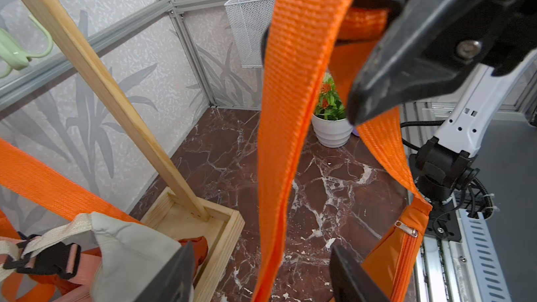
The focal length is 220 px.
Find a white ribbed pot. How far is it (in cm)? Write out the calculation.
Position in the image: (332, 132)
Endpoints: (314, 130), (350, 134)
Size in pixels = √((350 − 314)² + (134 − 130)²) = 36 px
Real size ≈ 9.7 cm
Depth = focal length × real size ÷ size in pixels = 220 × 9.7 ÷ 36 = 59.3 cm
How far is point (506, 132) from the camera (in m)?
0.570
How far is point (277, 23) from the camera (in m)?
0.064
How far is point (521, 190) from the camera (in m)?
0.463
